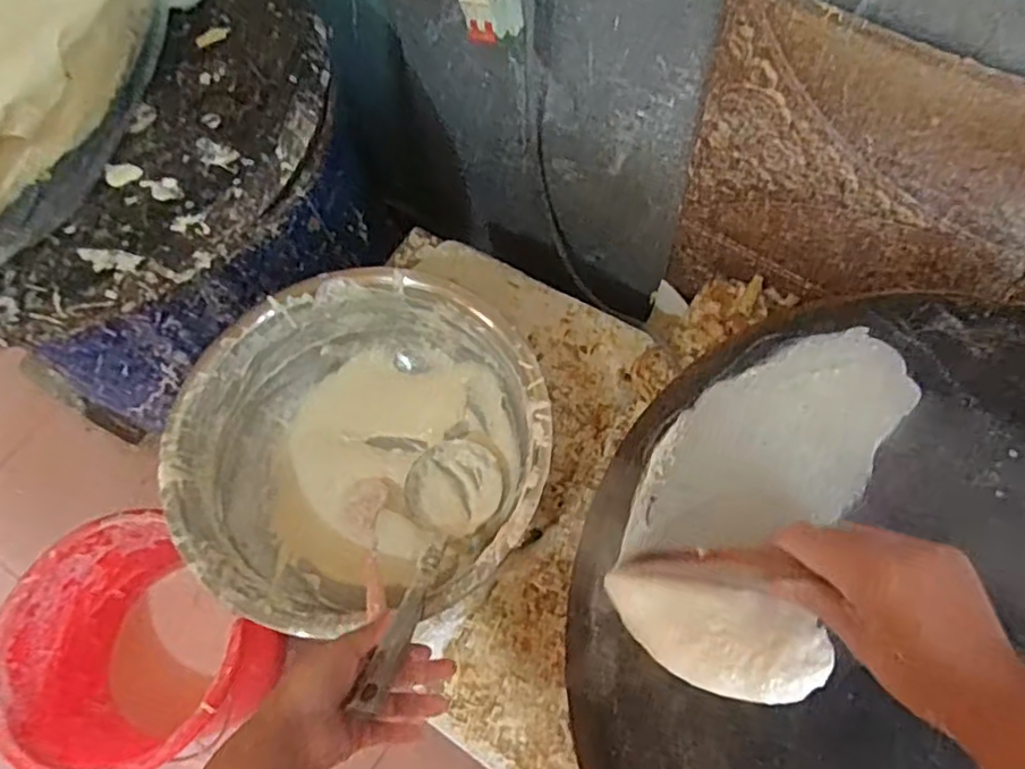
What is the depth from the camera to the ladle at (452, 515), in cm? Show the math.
Edge pixels: (492, 448), (345, 706)
Physical size across the view ~ 29.2 cm
Size in the image = sqrt((492 - 345)**2 + (706 - 448)**2) = 297 px
Focal length ~ 700 px
Depth = focal length * physical size / size in the image = 700 * 29.2 / 297 = 68.8 cm
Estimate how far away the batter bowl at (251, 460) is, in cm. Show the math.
Edge pixels: (159, 452), (551, 452)
Physical size across the view ~ 43.2 cm
Size in the image = 551 - 159 = 392 px
Depth = focal length * physical size / size in the image = 700 * 43.2 / 392 = 77.1 cm
